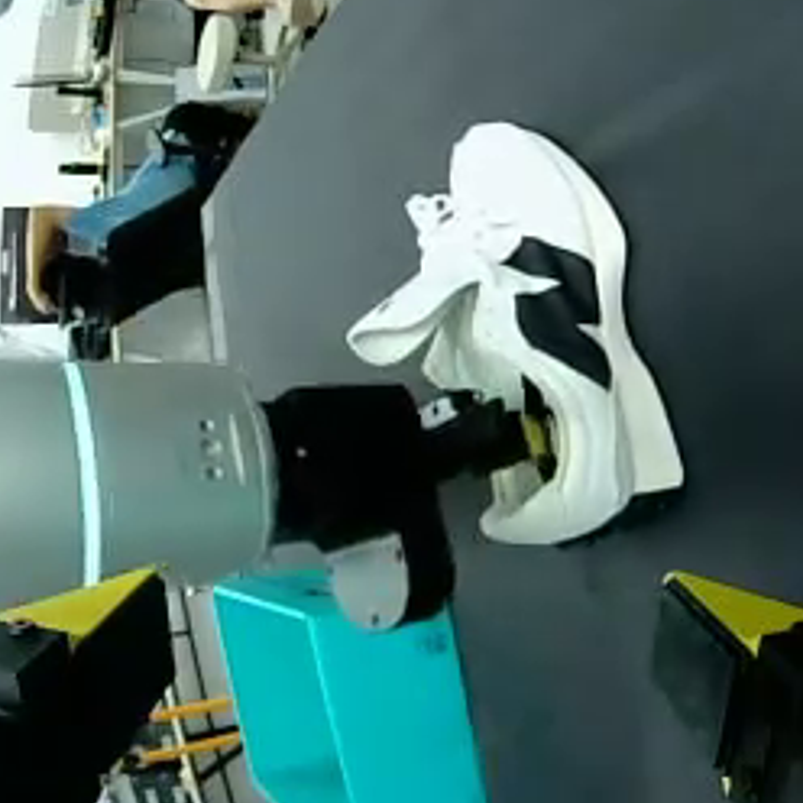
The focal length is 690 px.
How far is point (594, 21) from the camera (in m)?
0.43
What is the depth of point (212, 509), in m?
0.24
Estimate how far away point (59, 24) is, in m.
3.29
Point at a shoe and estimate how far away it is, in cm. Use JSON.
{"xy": [509, 302], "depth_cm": 39.4}
